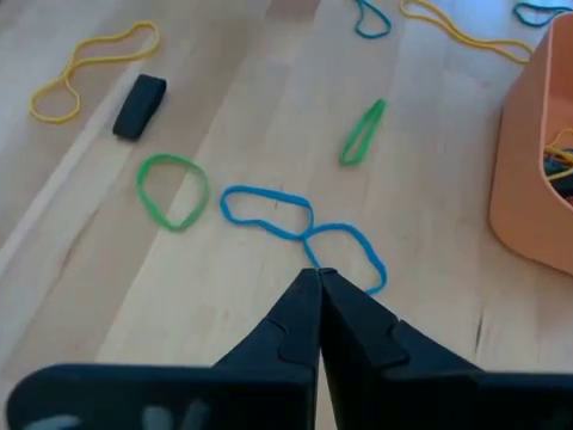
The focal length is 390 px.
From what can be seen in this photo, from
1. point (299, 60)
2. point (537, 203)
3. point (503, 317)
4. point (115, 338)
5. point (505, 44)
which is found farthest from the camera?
point (505, 44)

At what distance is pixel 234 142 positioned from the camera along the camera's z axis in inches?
12.40

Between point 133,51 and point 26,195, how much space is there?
16.1cm

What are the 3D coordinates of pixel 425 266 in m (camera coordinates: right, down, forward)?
(0.102, 0.038, 0.288)

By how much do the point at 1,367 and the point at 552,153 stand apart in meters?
0.435

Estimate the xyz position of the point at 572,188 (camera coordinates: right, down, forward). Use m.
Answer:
(0.226, -0.021, 0.313)

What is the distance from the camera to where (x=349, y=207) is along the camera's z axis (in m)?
0.303

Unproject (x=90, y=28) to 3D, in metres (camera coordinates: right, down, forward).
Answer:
(-0.182, -0.174, 0.350)

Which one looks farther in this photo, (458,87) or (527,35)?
(527,35)

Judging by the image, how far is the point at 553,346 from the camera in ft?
0.901

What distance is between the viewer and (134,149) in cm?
29.9

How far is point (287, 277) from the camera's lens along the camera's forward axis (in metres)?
0.270

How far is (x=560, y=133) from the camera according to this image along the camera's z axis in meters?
0.364

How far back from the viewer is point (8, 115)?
0.297 m

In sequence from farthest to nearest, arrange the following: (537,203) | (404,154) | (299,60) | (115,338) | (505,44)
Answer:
(505,44) > (299,60) > (404,154) > (537,203) > (115,338)

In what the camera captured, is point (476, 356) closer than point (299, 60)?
Yes

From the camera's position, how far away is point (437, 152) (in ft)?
1.115

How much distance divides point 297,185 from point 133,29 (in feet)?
0.727

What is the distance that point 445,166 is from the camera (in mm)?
334

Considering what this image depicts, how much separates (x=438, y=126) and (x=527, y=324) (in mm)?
178

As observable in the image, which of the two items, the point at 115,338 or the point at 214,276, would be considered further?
the point at 214,276

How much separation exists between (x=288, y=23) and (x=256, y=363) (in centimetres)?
39.6

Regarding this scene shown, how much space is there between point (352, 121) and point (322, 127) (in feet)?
0.095
